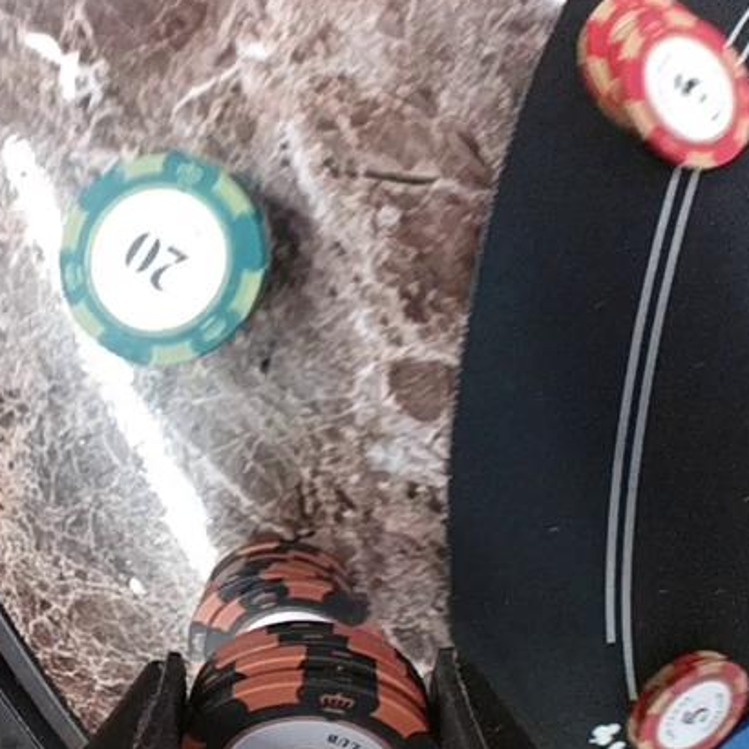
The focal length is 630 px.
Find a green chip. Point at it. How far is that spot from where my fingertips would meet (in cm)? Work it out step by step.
Where the fingertips would meet: at (309, 689), depth ≈ 9.4 cm
Green chip: at (167, 247), depth ≈ 11.1 cm
Forward = object depth - fingertip depth = 11.1 - 9.4 = 1.7 cm
Right of the fingertips ≈ -2.6 cm
Down from the fingertips ≈ -7.5 cm
Distance = √(forward² + right² + down²) = √(1.7² + (-2.6)² + (-7.5)²) = 8.1 cm
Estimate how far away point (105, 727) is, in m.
0.069
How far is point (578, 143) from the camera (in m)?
0.135
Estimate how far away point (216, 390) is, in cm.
14.5
